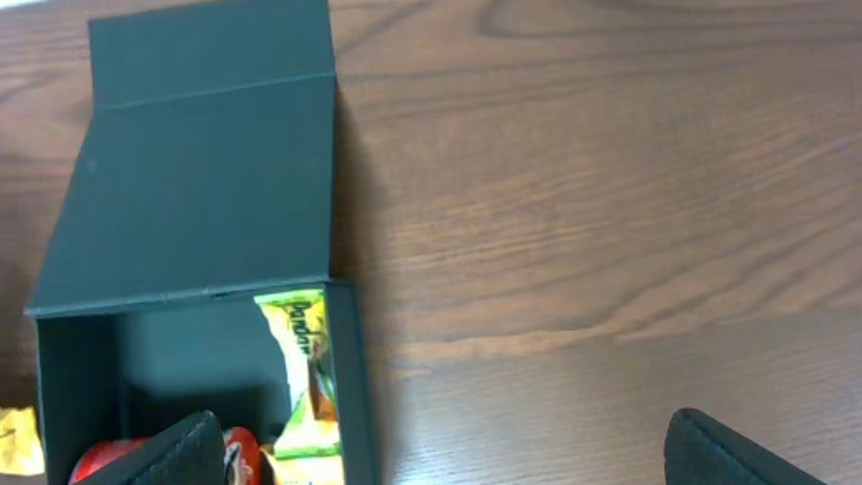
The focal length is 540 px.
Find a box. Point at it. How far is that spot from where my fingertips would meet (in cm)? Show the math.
Where the fingertips would meet: pixel (435, 452), depth ≈ 9.5 cm
Box: pixel (193, 230), depth ≈ 36.2 cm
Forward = object depth − fingertip depth = 36.2 − 9.5 = 26.7 cm
Right of the fingertips ≈ -16.4 cm
Down from the fingertips ≈ -5.2 cm
Total distance = √(forward² + right² + down²) = √(26.7² + (-16.4)² + (-5.2)²) = 31.8 cm
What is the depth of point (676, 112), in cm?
40.8
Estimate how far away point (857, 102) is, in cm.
40.0
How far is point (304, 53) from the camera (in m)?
0.428
